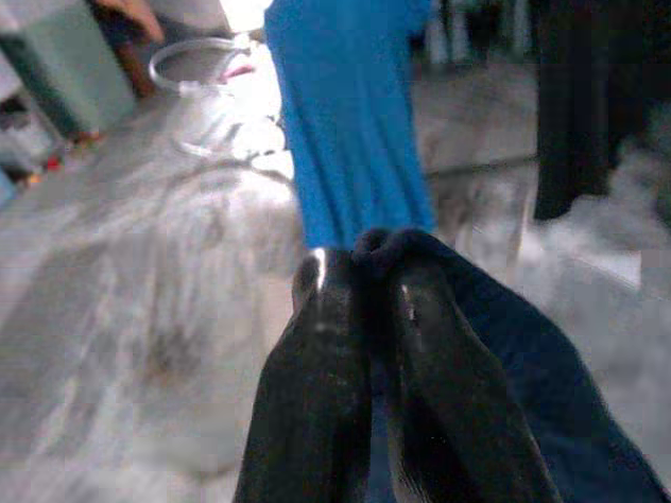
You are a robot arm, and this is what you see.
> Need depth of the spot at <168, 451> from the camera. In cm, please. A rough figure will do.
87 cm
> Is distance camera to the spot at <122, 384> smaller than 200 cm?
yes
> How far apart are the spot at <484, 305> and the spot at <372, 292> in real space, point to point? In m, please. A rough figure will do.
0.03 m
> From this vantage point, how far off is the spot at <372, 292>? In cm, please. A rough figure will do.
8 cm
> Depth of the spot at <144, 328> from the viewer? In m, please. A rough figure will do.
1.10 m
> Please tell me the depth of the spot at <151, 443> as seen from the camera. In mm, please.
886 mm
